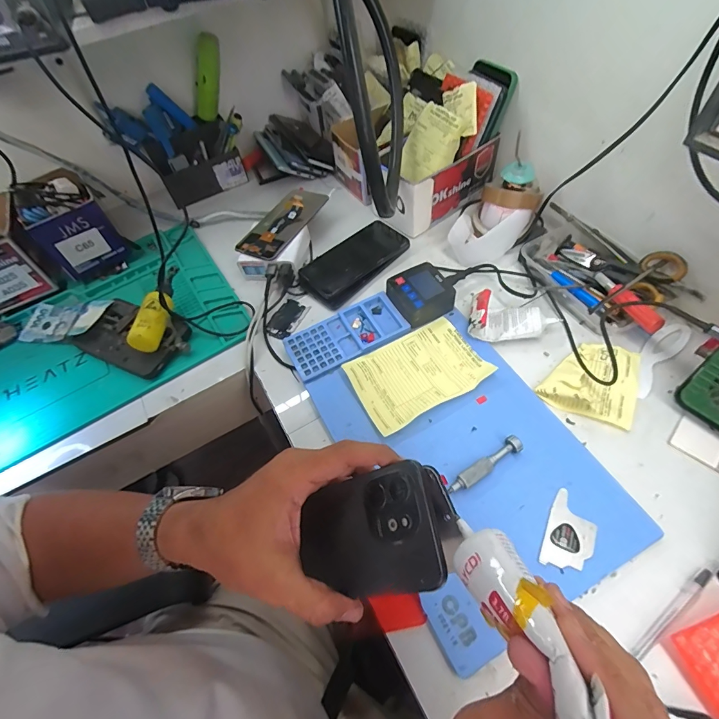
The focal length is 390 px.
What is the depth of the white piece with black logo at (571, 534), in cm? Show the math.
Edges: (565, 488), (547, 565)
Actual size across the view ≈ 7.2 cm
Size in pixels = √((565 - 547)² + (565 - 488)²) = 79 px
Distance from the camera = focal length · actual size / size in pixels = 390 · 7.2 / 79 = 35.5 cm
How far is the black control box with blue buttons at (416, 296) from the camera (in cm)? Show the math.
Edges: (395, 307), (447, 281)
Actual size across the view ≈ 7.5 cm
Size in pixels = √((447 - 395)² + (307 - 281)²) = 58 px
Distance from the camera = focal length · actual size / size in pixels = 390 · 7.5 / 58 = 50.4 cm
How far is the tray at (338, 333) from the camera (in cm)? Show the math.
Edges: (292, 363), (397, 309)
Actual size across the view ≈ 14.8 cm
Size in pixels = √((397 - 292)² + (363 - 309)²) = 118 px
Distance from the camera = focal length · actual size / size in pixels = 390 · 14.8 / 118 = 48.9 cm
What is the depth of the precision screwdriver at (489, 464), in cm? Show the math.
Edges: (448, 492), (520, 440)
Actual size across the view ≈ 8.9 cm
Size in pixels = √((520 - 448)² + (492 - 440)²) = 89 px
Distance from the camera = focal length · actual size / size in pixels = 390 · 8.9 / 89 = 39.0 cm
